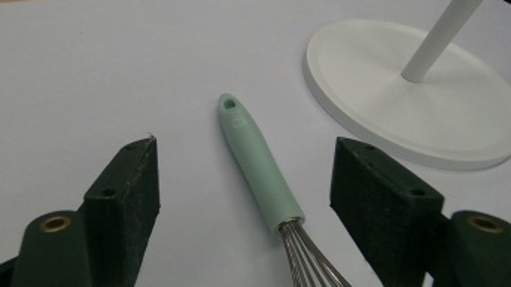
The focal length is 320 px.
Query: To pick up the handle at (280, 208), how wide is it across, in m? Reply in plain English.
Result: For the handle at (280, 208), the width is 0.02 metres.
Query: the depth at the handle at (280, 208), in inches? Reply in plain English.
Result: Measured from the camera, the handle at (280, 208) is 7 inches away.
